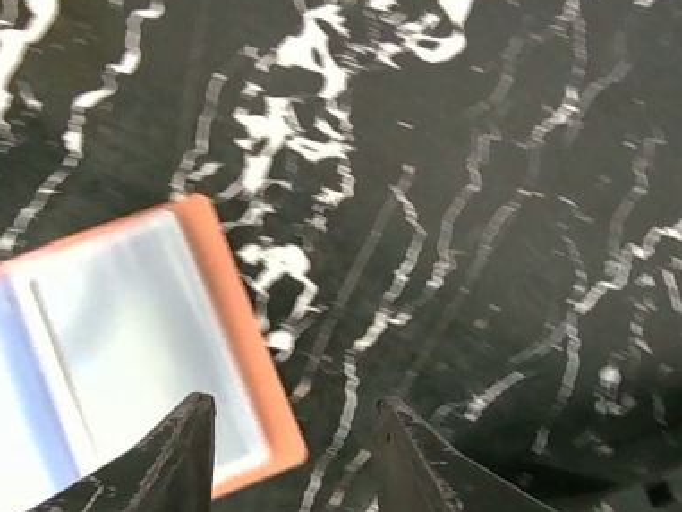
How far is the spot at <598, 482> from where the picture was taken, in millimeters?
Approximately 205 millimeters

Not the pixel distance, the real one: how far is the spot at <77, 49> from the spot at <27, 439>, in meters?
Approximately 0.145 meters

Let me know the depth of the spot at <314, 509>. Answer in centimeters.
Approximately 24.9 centimeters

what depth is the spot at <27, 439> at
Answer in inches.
Approximately 9.0 inches

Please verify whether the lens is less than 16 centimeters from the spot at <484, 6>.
No

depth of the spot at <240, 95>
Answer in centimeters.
Approximately 27.3 centimeters

